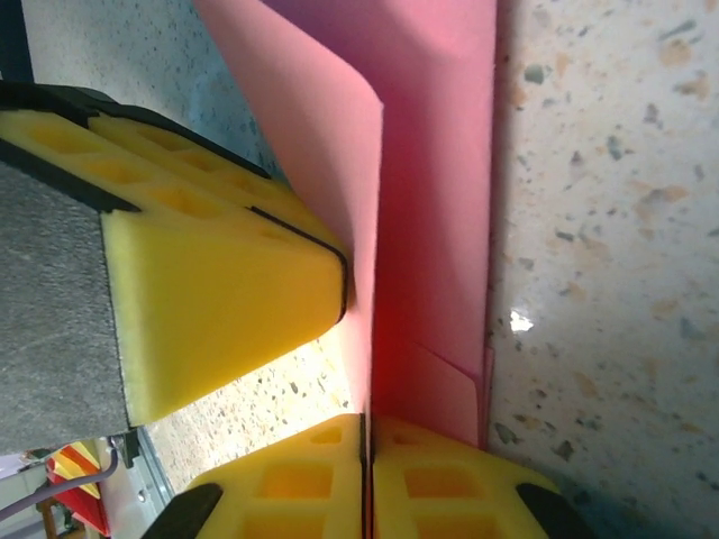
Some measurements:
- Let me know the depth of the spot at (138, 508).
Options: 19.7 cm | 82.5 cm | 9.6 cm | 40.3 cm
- 40.3 cm
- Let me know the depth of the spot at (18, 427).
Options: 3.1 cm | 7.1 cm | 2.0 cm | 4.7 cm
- 7.1 cm
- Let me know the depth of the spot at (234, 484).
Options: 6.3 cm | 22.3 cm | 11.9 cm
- 6.3 cm
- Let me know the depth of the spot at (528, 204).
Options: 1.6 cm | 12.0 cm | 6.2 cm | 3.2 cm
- 6.2 cm
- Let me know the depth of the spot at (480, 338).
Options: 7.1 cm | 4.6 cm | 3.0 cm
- 7.1 cm
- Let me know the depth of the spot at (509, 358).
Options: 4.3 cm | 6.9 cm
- 6.9 cm
